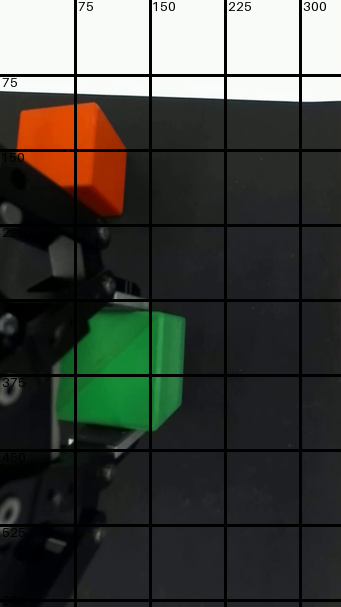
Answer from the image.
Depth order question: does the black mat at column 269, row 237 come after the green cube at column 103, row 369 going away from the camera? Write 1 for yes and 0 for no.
1
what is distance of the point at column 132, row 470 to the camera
207 millimetres
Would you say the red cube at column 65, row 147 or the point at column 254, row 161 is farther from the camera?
the point at column 254, row 161
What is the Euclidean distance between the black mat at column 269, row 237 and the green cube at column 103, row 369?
130 millimetres
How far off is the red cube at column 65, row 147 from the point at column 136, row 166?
59 millimetres
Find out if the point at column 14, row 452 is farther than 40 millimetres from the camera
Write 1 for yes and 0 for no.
1
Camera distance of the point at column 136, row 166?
229 millimetres
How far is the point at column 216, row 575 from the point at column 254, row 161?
253 millimetres
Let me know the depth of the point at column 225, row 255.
209 millimetres
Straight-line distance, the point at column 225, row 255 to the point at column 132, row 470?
149 millimetres
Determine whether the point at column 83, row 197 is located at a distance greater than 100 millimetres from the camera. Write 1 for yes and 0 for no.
1
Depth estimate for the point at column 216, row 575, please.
189 millimetres
